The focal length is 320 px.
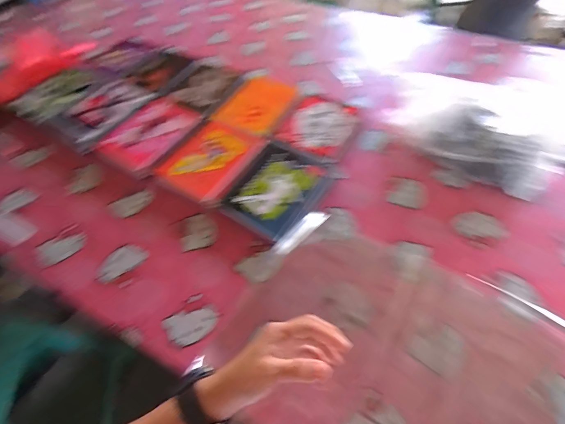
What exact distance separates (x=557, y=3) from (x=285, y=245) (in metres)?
2.32

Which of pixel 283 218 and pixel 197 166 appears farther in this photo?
pixel 197 166

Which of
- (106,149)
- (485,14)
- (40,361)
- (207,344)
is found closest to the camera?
(207,344)

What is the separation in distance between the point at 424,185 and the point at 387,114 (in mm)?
200

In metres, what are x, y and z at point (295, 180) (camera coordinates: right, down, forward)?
(0.028, -0.066, 0.656)

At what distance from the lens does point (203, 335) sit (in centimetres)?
52.0

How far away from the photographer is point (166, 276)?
0.59 meters

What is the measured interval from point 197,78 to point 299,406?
85.2 cm

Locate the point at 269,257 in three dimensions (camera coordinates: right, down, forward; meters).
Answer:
(-0.023, 0.084, 0.581)

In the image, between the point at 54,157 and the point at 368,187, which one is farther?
the point at 54,157

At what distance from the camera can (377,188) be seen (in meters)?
0.68

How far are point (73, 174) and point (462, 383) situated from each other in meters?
0.89

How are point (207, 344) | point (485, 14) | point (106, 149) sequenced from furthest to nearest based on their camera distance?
point (485, 14) > point (106, 149) > point (207, 344)

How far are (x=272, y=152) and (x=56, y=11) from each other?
4.130 ft

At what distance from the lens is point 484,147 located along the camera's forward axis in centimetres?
65.5

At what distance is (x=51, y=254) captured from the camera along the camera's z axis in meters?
0.61

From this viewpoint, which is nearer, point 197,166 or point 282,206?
point 282,206

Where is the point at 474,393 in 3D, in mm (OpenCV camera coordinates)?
(275, 261, 454)

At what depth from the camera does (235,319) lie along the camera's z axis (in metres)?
0.54

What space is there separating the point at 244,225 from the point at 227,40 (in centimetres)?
74.7

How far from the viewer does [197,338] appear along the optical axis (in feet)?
1.70

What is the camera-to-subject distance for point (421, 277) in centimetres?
54.2

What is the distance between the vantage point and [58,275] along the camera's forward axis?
0.62 meters
